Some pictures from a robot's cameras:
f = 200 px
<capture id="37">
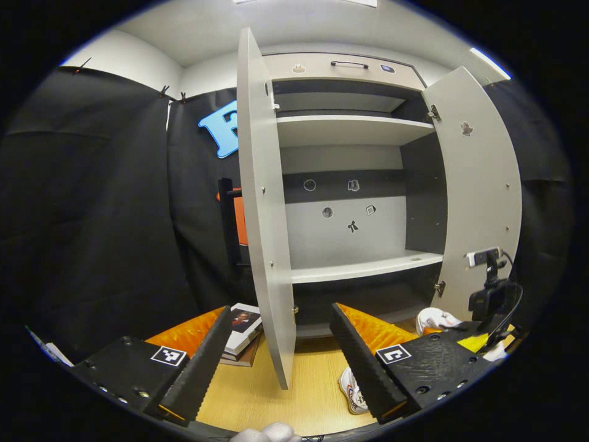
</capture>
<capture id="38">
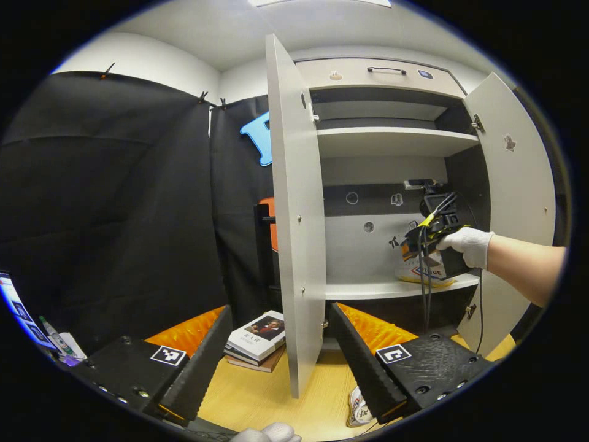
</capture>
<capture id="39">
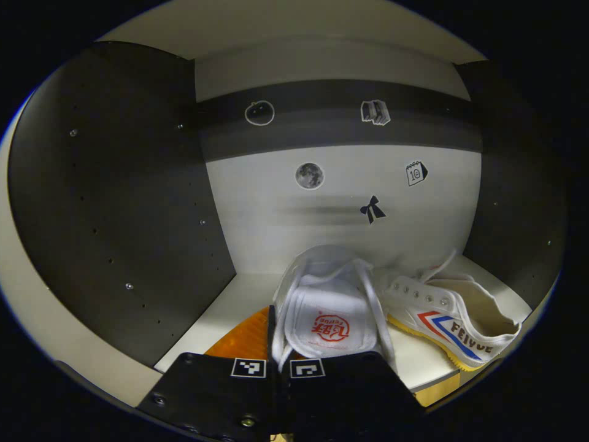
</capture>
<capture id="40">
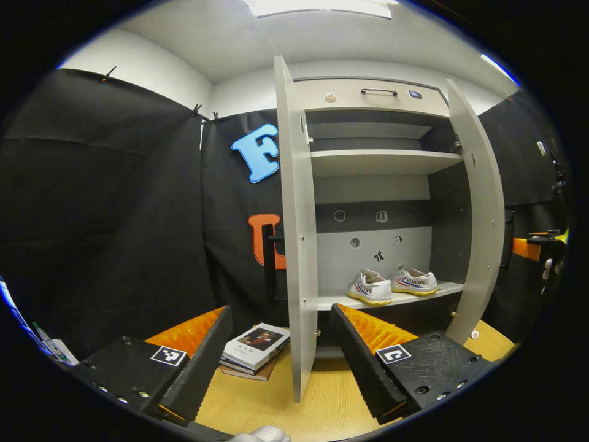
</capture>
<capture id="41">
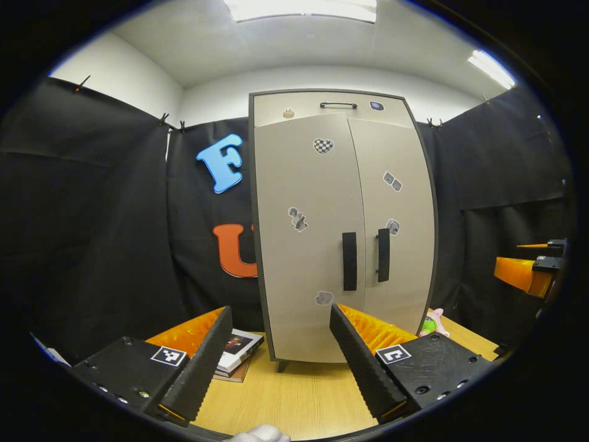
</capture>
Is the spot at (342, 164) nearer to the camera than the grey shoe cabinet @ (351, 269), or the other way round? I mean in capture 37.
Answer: It's the grey shoe cabinet @ (351, 269).
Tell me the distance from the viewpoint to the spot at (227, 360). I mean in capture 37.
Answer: I'd estimate 40.1cm.
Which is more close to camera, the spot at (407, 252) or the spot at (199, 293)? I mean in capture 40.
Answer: Looks like the spot at (407, 252).
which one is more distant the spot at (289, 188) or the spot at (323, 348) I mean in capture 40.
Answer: The spot at (323, 348) is the farther one.
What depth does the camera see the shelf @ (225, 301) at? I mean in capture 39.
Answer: It's 25.2cm away.
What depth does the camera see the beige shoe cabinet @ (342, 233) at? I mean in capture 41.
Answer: Roughly 40.4cm from the viewpoint.
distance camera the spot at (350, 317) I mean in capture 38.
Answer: Roughly 11.8cm.
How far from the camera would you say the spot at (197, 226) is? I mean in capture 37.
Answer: Maybe 82.1cm.
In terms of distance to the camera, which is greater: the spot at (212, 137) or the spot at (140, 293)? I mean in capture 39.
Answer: The spot at (212, 137) is further.
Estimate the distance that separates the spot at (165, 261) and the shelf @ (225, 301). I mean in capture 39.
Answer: It's about 11.9cm.
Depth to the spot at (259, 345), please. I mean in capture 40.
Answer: About 50.3cm from the camera.
